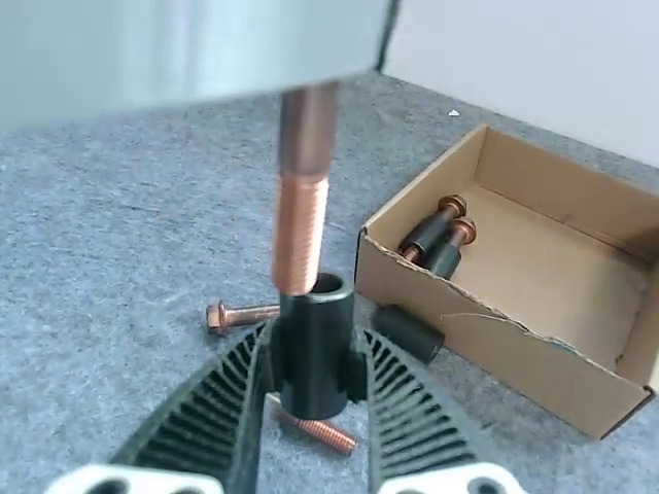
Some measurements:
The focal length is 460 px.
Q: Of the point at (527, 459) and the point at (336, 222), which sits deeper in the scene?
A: point at (336, 222)
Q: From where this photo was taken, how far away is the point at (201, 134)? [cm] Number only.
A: 40.3
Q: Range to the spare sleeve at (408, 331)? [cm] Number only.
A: 25.5
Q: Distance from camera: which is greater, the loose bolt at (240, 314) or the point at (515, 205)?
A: point at (515, 205)
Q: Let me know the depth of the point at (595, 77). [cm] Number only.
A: 40.7
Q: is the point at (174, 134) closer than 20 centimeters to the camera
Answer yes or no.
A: no
